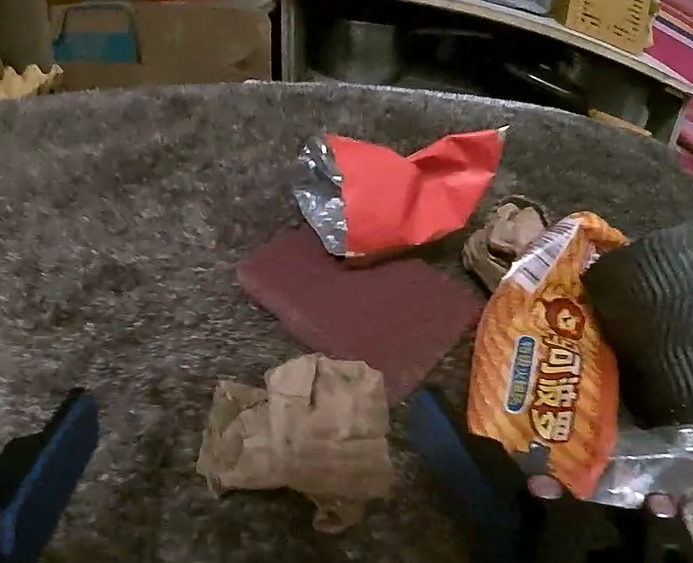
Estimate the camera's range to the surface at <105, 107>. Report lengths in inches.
10.9 in
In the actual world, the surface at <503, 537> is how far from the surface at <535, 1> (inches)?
32.6 in
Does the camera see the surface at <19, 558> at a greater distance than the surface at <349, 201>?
no
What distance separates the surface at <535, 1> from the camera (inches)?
25.2 in
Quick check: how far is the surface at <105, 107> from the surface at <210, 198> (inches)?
5.3 in
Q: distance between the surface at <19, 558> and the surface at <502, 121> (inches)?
15.5 in
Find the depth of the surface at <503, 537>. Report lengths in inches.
2.8 in
